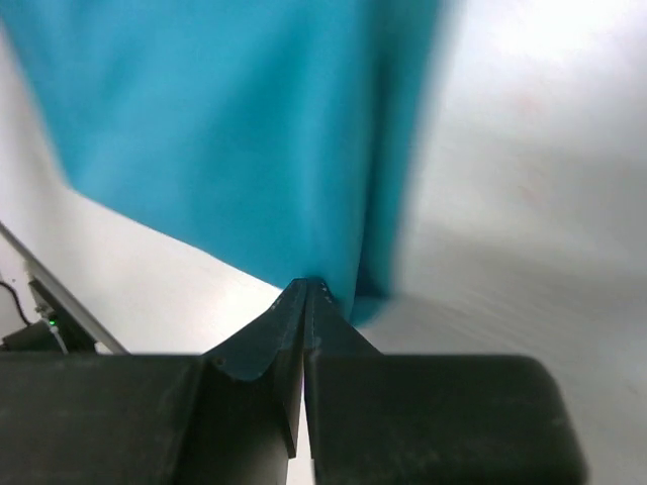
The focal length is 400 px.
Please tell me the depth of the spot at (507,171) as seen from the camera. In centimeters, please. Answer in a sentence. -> From where the picture was taken, the spot at (507,171) is about 10.0 cm away.
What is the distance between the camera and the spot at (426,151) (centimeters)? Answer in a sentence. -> Along the camera's viewing axis, the spot at (426,151) is 11.3 cm out.
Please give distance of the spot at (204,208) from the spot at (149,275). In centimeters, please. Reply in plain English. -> Straight-line distance, the spot at (204,208) to the spot at (149,275): 11.0 cm.
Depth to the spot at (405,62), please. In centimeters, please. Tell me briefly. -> The depth at the spot at (405,62) is 10.7 cm.
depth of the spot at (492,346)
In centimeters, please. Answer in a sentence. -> In this image, the depth of the spot at (492,346) is roughly 12.3 cm.
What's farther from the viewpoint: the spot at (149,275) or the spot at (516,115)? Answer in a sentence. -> Given the spot at (149,275) and the spot at (516,115), the farther one from the lens is the spot at (149,275).
